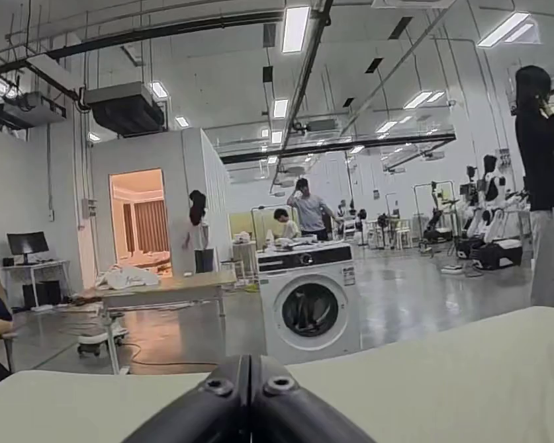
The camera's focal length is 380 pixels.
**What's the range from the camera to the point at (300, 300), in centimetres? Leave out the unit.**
239

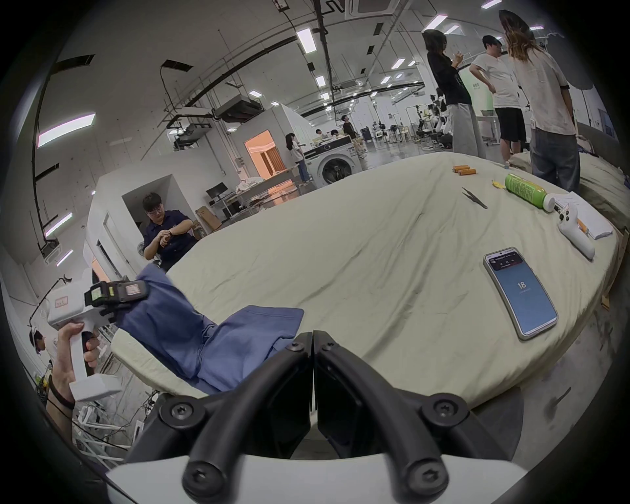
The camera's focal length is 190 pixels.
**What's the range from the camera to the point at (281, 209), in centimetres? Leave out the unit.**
105

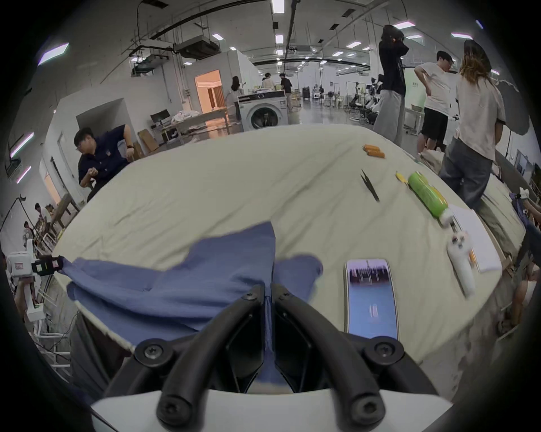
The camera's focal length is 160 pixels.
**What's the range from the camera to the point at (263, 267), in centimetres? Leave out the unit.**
19

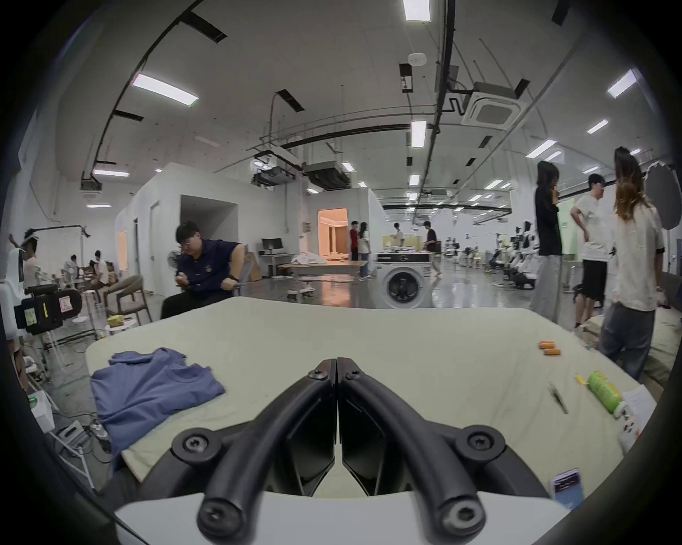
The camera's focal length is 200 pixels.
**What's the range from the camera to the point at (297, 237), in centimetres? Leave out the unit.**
699

